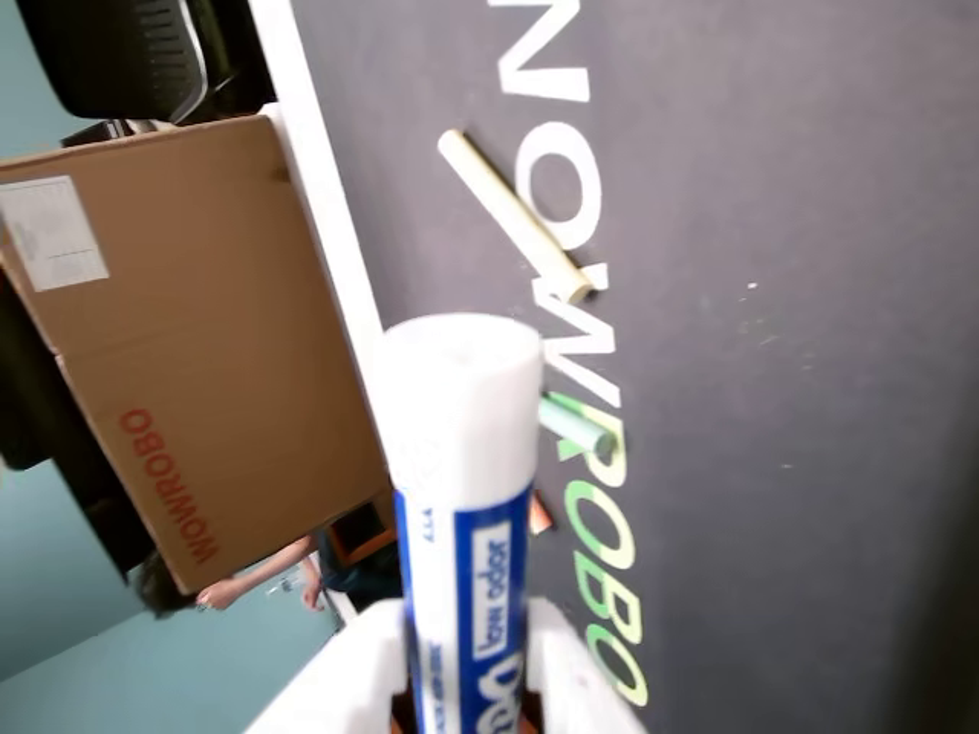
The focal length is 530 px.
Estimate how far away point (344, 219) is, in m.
0.337
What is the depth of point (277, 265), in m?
0.487
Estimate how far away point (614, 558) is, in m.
0.219
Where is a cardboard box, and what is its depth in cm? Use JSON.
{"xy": [169, 337], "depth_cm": 45.3}
